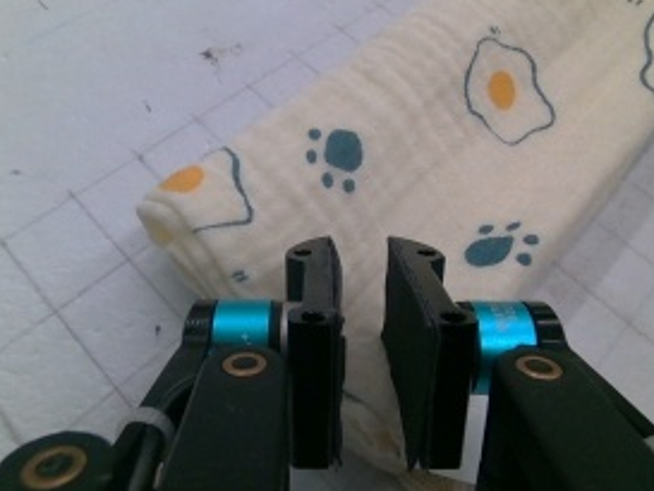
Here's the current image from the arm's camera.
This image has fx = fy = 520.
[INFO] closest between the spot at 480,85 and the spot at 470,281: The spot at 470,281
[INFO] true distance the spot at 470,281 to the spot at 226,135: 7.9 cm
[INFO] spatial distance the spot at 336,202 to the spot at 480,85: 6.0 cm
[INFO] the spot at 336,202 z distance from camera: 10.1 cm
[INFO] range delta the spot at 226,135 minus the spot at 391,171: 3.8 cm
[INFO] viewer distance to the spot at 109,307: 11.7 cm
